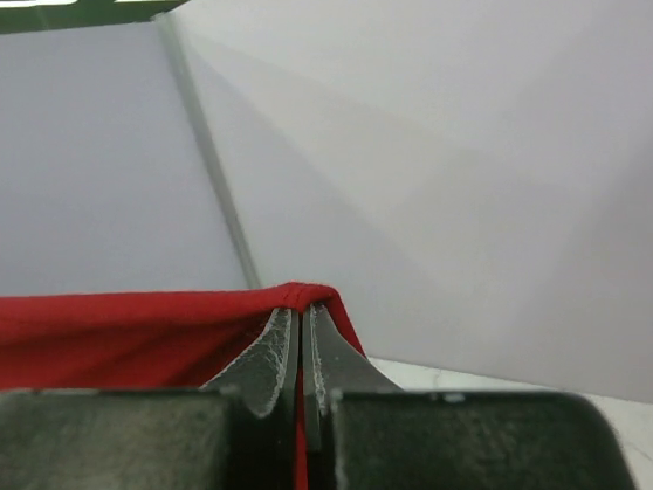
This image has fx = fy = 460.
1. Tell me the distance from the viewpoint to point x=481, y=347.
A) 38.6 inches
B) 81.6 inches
A) 38.6 inches
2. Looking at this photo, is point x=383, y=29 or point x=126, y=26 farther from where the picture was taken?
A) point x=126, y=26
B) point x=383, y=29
A) point x=126, y=26
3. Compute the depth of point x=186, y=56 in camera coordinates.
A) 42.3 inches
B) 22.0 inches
A) 42.3 inches
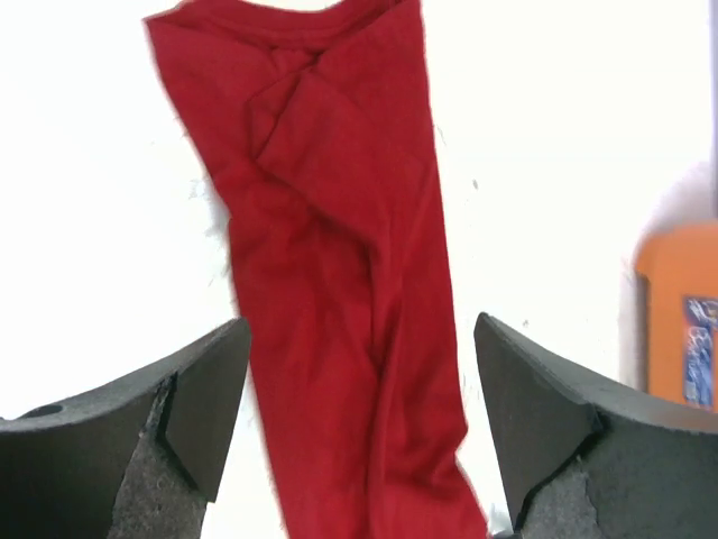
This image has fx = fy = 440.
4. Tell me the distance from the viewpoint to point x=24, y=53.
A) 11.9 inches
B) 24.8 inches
A) 11.9 inches
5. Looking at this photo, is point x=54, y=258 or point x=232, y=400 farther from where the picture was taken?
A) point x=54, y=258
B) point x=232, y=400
A) point x=54, y=258
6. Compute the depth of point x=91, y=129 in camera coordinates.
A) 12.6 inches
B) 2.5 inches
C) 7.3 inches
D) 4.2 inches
A) 12.6 inches
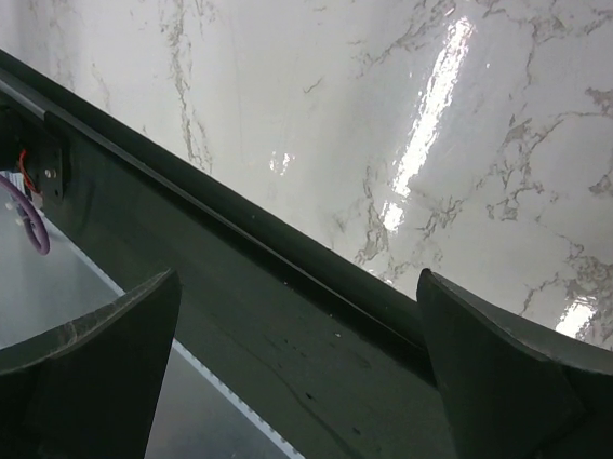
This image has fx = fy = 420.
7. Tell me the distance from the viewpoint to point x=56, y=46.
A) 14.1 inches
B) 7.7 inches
A) 14.1 inches
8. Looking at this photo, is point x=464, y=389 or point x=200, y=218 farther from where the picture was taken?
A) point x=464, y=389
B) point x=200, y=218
B) point x=200, y=218
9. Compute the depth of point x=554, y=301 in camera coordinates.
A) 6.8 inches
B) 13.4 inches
A) 6.8 inches
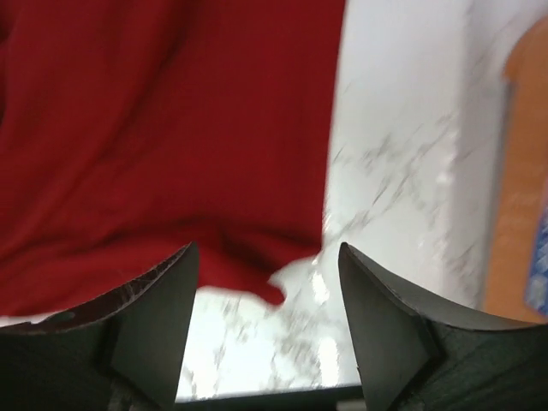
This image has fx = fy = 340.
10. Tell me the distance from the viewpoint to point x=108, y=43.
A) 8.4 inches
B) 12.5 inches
A) 8.4 inches
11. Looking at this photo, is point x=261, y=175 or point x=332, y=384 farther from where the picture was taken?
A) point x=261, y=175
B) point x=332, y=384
B) point x=332, y=384
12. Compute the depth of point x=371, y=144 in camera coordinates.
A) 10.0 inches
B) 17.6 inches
A) 10.0 inches
